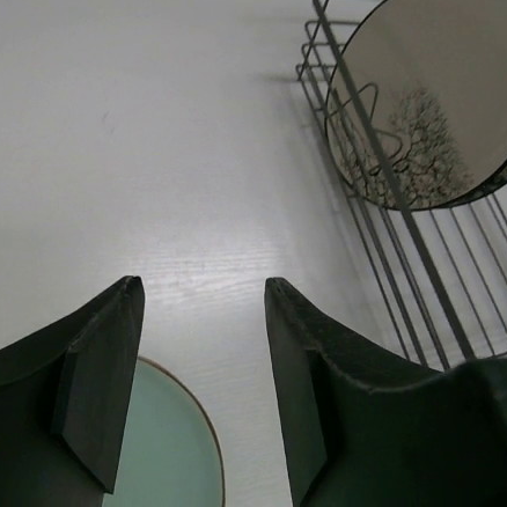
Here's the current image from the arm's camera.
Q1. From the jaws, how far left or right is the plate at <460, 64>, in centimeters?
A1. 21.1 centimeters to the right.

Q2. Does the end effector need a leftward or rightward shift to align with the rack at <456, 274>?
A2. Right.

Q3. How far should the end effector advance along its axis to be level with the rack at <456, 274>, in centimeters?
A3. 19.5 centimeters.

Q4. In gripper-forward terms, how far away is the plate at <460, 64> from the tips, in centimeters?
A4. 27.1 centimeters.

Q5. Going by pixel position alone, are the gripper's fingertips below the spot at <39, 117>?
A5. Yes.

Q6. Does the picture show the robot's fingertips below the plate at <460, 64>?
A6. Yes.

